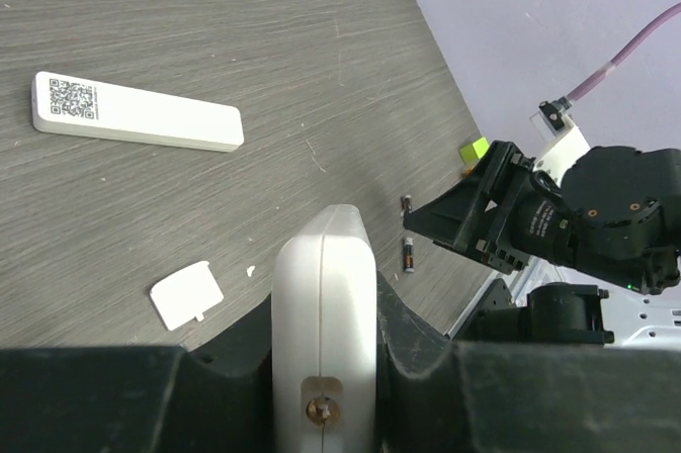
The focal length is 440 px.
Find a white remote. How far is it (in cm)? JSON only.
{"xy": [82, 107], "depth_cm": 29.2}
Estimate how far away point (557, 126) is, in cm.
38.2
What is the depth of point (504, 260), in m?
0.387
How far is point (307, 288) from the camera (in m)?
0.071
